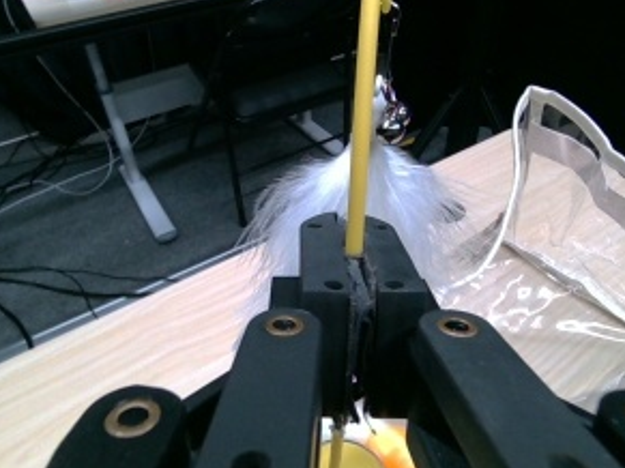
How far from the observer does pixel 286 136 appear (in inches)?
79.79

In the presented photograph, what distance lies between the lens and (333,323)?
0.272ft

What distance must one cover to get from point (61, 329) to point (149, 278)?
281 millimetres

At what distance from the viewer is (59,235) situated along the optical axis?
1610 millimetres

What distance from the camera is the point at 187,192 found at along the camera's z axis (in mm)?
1773

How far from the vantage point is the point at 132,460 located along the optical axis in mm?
50

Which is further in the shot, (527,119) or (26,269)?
(26,269)

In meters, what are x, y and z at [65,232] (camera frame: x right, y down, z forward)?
(-0.872, -0.004, 1.622)

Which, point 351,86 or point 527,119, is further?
point 351,86

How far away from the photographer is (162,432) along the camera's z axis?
0.178 feet

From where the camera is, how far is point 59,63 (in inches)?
66.26

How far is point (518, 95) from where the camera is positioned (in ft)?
4.913

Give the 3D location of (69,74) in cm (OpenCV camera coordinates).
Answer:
(-91.5, -60.3, 172.3)

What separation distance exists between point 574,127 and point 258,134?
5.779 ft

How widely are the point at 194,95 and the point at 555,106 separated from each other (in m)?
1.557

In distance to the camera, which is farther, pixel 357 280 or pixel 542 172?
pixel 542 172

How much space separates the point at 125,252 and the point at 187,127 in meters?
0.816
